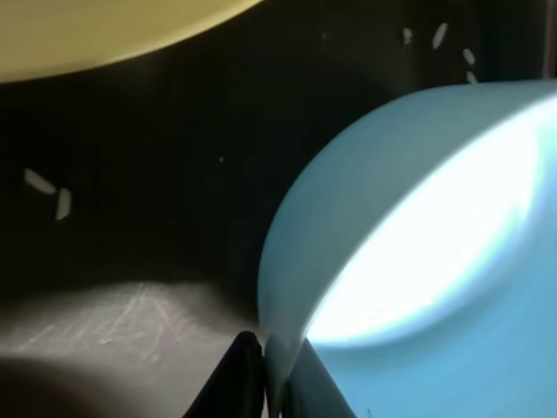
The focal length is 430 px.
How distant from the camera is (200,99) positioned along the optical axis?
89mm

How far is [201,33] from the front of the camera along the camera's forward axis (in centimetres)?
8.4

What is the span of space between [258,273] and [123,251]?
37 mm

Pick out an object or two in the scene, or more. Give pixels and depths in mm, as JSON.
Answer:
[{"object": "light blue bowl", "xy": [474, 257], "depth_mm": 141}]

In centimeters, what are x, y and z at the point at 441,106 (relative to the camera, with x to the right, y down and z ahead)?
(3.9, -2.5, 10.5)

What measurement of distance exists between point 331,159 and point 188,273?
0.045 metres

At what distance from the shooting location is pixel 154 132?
0.086 m

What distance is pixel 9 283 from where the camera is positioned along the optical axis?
0.083 meters

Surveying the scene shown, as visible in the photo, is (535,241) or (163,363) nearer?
(163,363)

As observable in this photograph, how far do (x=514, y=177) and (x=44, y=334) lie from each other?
0.436 feet

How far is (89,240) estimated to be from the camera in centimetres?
8.8

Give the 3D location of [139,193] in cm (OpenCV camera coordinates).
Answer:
(-2.9, -0.3, 9.0)

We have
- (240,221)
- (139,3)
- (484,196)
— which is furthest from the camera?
(484,196)

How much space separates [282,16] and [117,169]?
47 millimetres

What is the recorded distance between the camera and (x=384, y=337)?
0.139 m

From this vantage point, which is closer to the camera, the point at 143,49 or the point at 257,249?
the point at 143,49

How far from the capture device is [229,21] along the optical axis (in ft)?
0.282

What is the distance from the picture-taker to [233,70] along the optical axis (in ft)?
0.296
